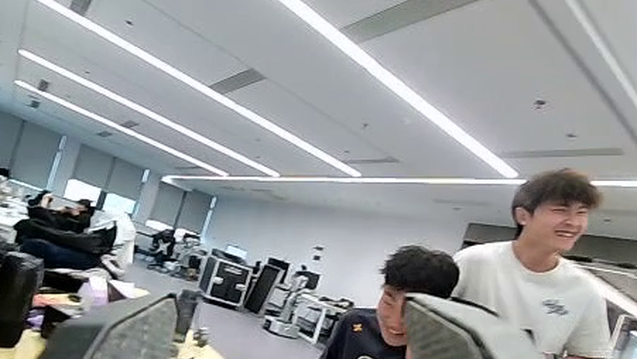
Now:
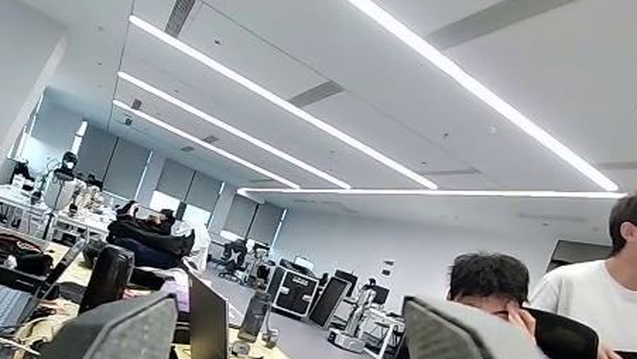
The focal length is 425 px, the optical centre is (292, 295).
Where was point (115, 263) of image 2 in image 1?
[19, 271]
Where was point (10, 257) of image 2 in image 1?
out of view
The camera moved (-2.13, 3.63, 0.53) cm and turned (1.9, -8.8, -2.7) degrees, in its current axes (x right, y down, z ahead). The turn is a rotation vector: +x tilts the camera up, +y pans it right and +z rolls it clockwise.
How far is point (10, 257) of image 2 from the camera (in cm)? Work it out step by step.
Match in image 1: out of view, so can't triangulate
Depth ~ 131.3 cm
